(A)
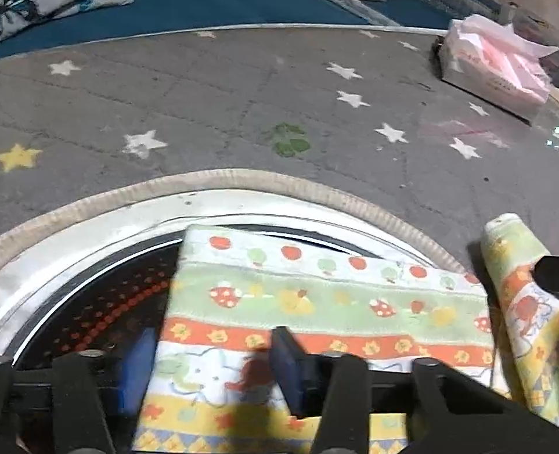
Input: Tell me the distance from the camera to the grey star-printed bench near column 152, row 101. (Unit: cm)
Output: 27
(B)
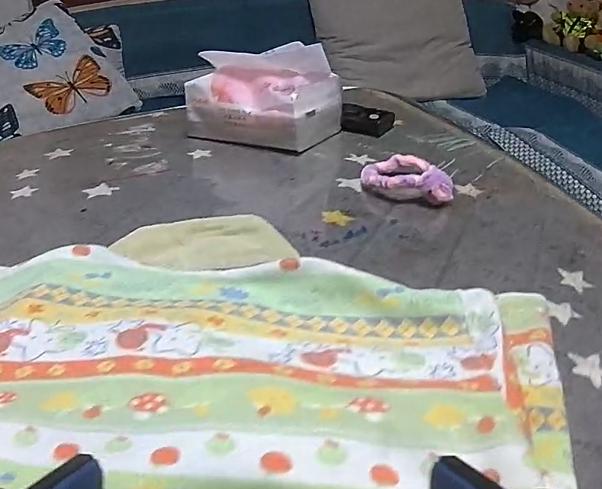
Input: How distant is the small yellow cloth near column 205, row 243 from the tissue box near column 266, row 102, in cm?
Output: 21
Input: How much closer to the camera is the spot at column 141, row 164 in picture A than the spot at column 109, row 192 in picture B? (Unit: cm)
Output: 19
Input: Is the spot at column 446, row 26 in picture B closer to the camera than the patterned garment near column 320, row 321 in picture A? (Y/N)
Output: N
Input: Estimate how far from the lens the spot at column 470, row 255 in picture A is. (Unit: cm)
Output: 25
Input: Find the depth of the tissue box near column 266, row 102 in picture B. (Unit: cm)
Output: 48
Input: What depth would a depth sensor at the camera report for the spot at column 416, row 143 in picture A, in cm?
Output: 32
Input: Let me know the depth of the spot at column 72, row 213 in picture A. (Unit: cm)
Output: 19
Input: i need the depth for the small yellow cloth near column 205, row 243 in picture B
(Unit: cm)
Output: 31
